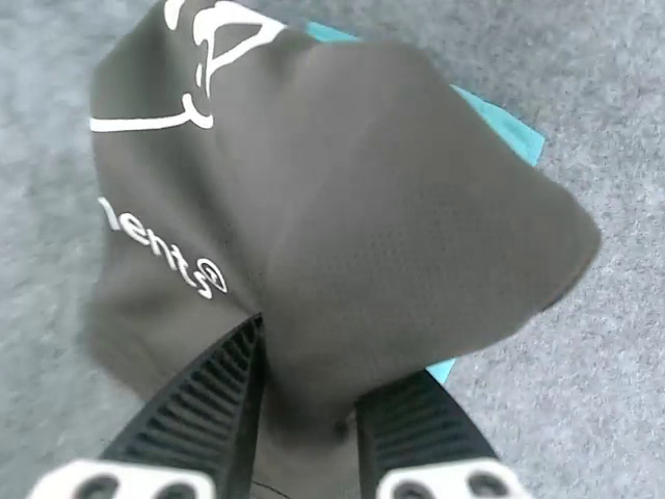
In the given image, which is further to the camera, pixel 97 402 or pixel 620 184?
pixel 620 184

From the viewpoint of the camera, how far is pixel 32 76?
18.7 centimetres

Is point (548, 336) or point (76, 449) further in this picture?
point (548, 336)

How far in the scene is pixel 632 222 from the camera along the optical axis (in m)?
0.263

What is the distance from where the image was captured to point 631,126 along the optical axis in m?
0.248

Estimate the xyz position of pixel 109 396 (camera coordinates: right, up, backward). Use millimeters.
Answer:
(-112, -70, -226)

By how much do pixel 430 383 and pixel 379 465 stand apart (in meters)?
0.026

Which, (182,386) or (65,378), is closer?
(182,386)

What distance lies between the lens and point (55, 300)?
8.28 inches

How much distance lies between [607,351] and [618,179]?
0.343 feet

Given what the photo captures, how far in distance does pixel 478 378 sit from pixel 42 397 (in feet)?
0.736

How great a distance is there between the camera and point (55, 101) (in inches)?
7.53

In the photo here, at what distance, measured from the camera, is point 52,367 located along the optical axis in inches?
8.55

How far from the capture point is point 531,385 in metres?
0.278

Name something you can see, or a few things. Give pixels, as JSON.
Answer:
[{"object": "black shirt", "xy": [364, 208]}, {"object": "teal shirt", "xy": [503, 126]}]

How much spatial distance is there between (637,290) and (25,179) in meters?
0.321

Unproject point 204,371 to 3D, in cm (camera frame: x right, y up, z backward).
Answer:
(-3.0, -2.7, -10.3)

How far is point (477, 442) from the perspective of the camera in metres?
0.085
